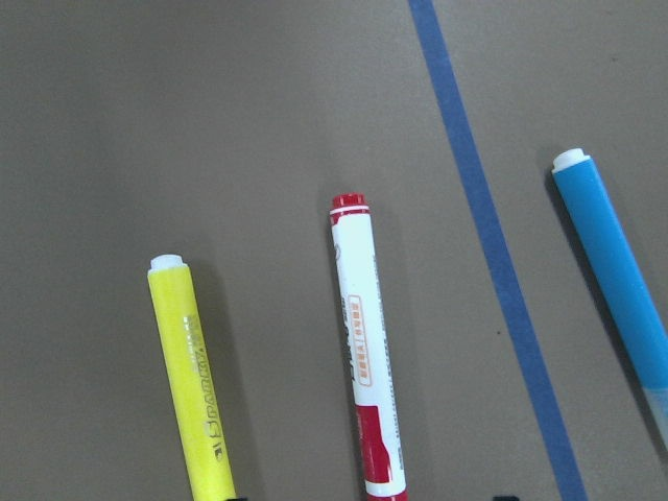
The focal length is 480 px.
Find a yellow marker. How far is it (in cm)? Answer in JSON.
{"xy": [170, 281], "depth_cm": 18.3}
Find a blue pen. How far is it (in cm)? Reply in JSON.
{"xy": [590, 208], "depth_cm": 18.8}
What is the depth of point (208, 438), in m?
0.18
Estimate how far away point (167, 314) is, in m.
0.18
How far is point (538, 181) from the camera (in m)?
0.20
